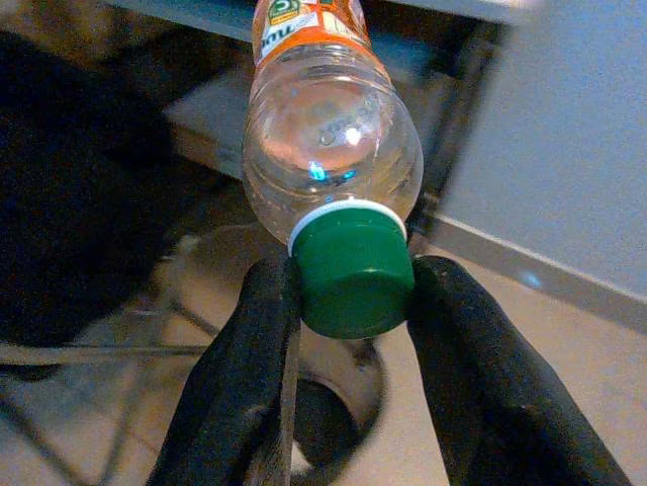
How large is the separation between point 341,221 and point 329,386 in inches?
27.93

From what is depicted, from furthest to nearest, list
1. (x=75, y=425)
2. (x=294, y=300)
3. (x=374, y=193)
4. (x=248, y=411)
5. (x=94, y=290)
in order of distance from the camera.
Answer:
(x=75, y=425), (x=94, y=290), (x=374, y=193), (x=294, y=300), (x=248, y=411)

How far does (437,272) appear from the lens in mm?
86

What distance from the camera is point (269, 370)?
6.1cm

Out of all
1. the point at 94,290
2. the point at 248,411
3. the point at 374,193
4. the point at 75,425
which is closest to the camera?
the point at 248,411

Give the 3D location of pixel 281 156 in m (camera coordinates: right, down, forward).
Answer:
(-0.012, -0.024, 0.119)

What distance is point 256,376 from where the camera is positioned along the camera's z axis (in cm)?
6.0

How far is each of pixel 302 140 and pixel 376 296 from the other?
0.053 m

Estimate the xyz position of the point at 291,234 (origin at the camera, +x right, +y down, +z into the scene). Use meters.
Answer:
(-0.009, -0.001, 0.109)

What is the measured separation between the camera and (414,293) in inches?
3.64

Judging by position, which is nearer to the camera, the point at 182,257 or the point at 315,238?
the point at 315,238

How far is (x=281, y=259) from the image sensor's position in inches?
3.56

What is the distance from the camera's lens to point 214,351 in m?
0.068

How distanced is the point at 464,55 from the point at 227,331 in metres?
0.367

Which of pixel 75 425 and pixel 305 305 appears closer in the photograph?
pixel 305 305

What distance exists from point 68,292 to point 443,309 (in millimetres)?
427

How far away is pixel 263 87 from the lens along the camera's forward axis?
0.445 ft

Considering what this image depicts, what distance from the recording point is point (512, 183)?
2.776ft

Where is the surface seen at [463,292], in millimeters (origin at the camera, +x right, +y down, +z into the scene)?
(26, 10, 77)

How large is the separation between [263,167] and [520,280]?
981 millimetres

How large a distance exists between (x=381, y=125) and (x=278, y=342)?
7.7 cm

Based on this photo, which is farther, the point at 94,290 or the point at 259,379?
the point at 94,290

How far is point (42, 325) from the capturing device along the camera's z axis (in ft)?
1.271
